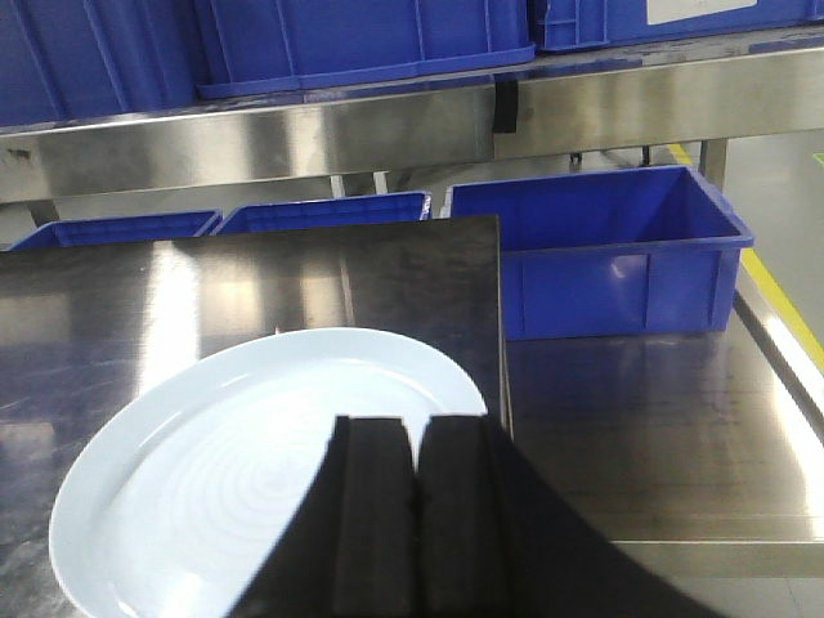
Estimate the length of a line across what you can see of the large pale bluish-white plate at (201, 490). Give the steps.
Actual span ≈ 17.7 cm
Endpoints: (67, 595), (399, 336)
Apparent span = √((399 - 67)² + (595 - 336)²) = 421 px
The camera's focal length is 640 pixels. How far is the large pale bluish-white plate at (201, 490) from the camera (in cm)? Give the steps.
Distance = focal length · actual span / apparent span = 640 · 17.7 / 421 = 26.9 cm
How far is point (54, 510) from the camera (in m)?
0.253
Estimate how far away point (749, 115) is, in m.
0.461
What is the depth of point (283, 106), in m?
0.502
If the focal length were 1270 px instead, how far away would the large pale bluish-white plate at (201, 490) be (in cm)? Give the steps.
Distance = focal length · actual span / apparent span = 1270 · 17.7 / 421 = 53.4 cm
